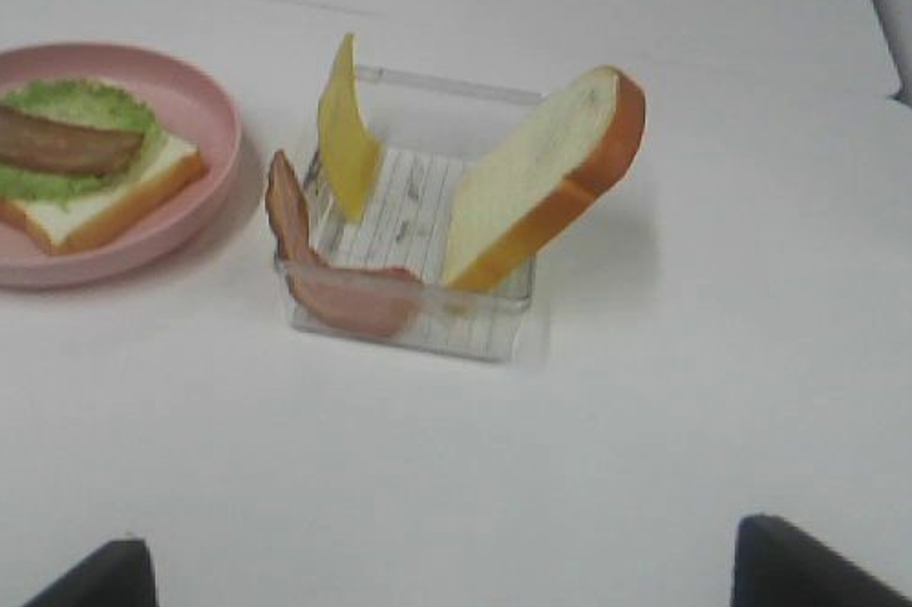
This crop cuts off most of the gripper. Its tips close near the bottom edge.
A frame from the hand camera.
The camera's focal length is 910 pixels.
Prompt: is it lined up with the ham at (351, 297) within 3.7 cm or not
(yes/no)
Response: No.

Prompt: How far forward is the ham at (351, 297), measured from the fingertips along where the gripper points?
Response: 34.6 cm.

